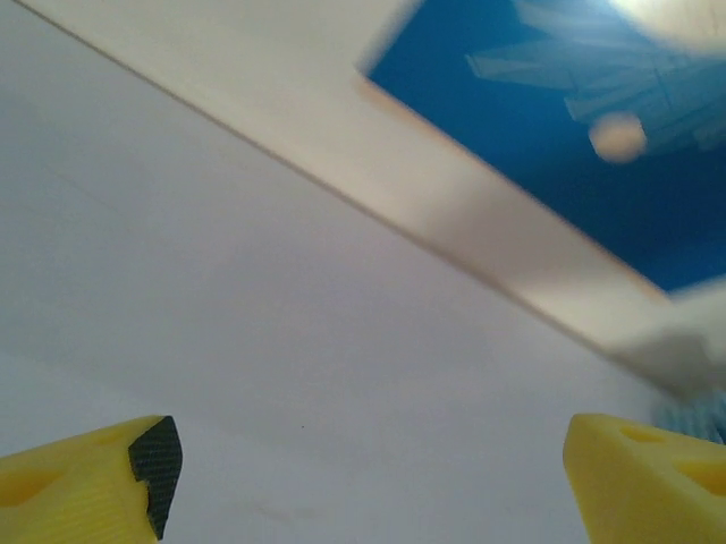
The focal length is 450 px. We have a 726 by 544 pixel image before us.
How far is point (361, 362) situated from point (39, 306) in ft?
0.794

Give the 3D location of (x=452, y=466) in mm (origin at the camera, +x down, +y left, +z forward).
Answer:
(178, -81, 405)

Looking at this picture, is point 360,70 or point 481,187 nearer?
point 360,70

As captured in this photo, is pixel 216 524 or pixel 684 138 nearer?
pixel 216 524

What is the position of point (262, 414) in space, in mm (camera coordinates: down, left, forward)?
(107, 76, 333)

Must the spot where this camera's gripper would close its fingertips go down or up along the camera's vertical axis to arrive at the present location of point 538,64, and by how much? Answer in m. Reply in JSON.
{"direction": "up", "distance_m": 0.180}

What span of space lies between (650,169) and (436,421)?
28.3cm

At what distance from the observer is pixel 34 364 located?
0.271 metres

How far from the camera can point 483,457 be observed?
0.429 meters

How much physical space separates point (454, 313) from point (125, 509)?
0.428 m

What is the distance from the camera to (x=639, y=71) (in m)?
0.300

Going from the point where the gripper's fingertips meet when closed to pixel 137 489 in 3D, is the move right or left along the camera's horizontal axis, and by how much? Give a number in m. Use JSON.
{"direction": "left", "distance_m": 0.042}

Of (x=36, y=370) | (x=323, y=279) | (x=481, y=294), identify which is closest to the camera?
(x=36, y=370)

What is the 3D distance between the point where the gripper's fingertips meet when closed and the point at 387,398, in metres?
0.313

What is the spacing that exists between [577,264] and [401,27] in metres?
0.308

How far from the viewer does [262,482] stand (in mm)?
315

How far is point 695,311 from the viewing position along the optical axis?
497 mm

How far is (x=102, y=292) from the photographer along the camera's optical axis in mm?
306

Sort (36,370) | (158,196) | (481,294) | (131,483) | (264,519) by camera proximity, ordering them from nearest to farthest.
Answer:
1. (131,483)
2. (36,370)
3. (264,519)
4. (158,196)
5. (481,294)

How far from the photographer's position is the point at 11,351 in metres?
0.267

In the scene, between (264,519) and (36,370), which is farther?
(264,519)

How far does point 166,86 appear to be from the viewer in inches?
15.39

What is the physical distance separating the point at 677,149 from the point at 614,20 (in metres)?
0.123

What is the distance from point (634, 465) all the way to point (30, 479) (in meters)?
0.098

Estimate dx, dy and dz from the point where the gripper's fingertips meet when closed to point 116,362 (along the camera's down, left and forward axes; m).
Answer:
(0.026, 0.166, 0.201)

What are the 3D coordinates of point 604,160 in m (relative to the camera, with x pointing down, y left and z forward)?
(-0.091, -0.197, 0.363)

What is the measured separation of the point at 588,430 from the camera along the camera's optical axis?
0.085m
